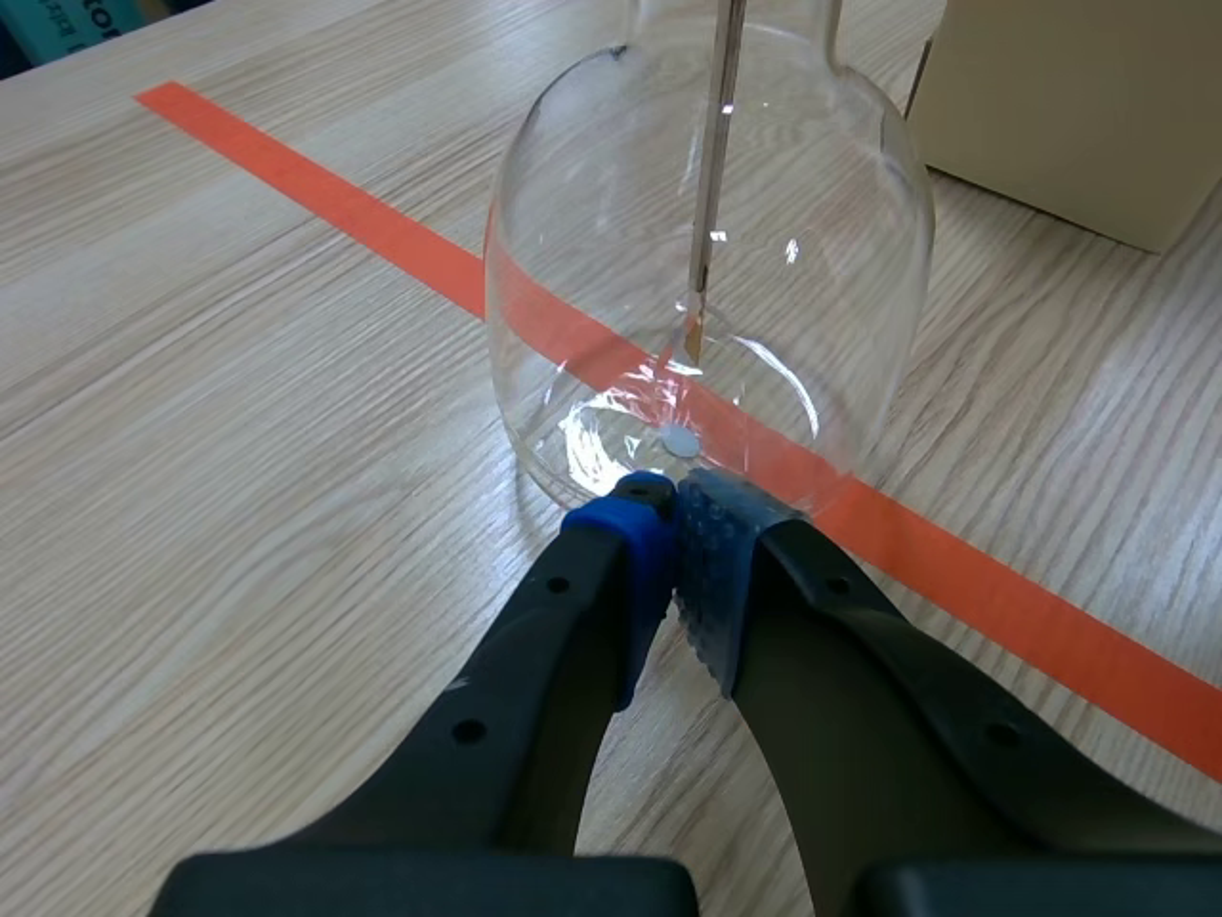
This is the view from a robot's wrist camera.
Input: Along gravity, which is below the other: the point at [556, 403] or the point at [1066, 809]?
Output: the point at [556, 403]
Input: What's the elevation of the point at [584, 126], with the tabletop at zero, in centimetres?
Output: 8.8 cm
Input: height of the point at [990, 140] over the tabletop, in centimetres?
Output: 1.8 cm
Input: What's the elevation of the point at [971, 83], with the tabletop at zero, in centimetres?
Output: 3.3 cm
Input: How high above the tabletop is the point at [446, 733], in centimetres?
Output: 9.0 cm
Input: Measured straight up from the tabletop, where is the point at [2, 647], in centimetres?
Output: 0.0 cm
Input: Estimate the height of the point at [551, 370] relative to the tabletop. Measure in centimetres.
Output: 4.7 cm
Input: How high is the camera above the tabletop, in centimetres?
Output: 15.7 cm
